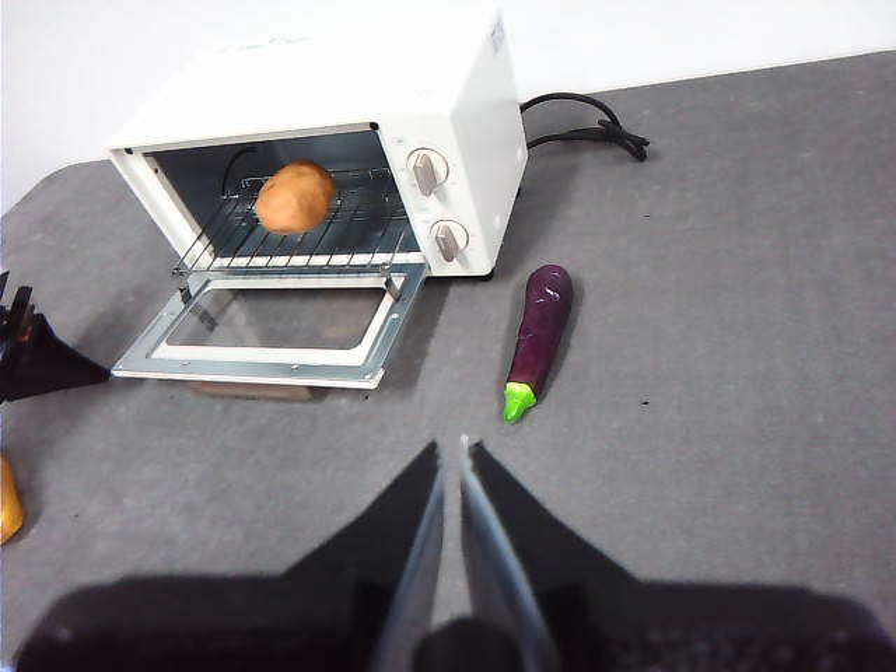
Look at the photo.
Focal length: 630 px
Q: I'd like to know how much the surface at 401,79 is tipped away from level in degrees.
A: 1
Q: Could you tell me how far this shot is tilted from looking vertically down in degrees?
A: 45
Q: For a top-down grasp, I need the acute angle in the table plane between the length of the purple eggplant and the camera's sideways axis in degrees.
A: 72
